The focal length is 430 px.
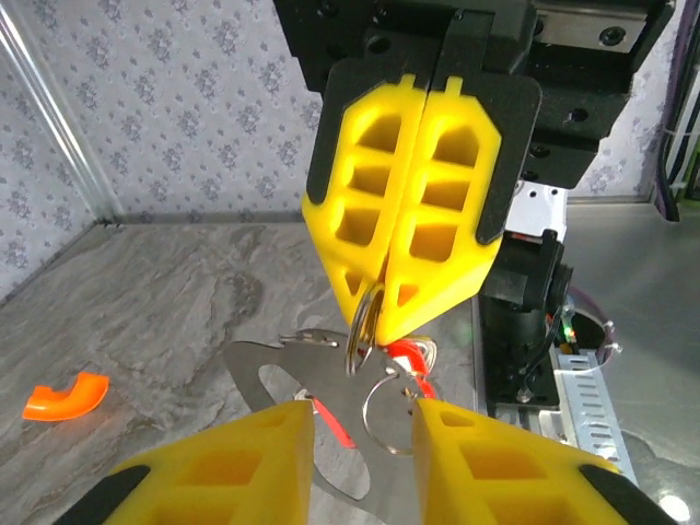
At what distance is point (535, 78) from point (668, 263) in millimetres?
571

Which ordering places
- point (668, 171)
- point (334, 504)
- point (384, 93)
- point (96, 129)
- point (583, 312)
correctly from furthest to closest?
point (96, 129)
point (668, 171)
point (583, 312)
point (334, 504)
point (384, 93)

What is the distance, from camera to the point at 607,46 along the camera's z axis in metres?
0.112

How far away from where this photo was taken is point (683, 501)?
13.54 inches

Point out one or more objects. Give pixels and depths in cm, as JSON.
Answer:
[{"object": "keys", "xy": [412, 352], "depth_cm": 12.1}]

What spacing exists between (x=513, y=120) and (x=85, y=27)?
2.716ft

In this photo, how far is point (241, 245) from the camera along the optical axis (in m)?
0.719

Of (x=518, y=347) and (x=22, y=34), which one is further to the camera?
(x=22, y=34)

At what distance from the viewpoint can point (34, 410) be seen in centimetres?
45.9

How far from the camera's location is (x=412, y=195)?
0.341 ft

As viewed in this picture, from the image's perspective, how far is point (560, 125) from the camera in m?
0.133

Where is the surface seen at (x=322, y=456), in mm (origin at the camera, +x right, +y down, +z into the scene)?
(-32, 184, 406)

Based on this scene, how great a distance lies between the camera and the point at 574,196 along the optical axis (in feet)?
2.332

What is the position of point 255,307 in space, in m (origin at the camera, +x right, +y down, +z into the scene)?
(-0.138, 0.062, 0.592)

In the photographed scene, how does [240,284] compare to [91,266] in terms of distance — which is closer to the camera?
[240,284]

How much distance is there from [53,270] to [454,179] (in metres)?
0.833

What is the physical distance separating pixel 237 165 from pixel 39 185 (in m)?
0.354

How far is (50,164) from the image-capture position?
2.572 feet
